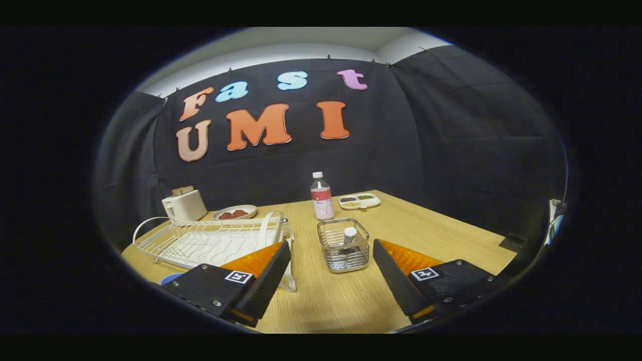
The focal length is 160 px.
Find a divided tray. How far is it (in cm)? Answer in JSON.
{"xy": [359, 201], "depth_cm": 59.9}
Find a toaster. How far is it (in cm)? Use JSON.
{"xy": [184, 205], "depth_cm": 48.7}
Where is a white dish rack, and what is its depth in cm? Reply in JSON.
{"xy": [205, 240], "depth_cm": 36.4}
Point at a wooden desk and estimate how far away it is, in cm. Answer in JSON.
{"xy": [432, 235], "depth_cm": 29.7}
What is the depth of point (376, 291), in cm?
18.1
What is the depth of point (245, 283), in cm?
6.3
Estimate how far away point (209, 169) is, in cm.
70.8
